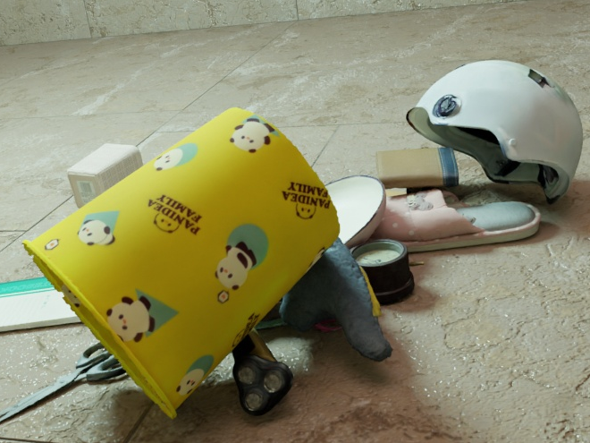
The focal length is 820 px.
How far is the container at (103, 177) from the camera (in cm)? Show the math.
Edges: (72, 191), (137, 148)
True span ~ 14.0 cm
Span in pixels = sqrt((137 - 72)**2 + (191 - 148)**2) = 78 px
Distance from the camera = focal length * true span / span in pixels = 820 * 14.0 / 78 = 147.2 cm
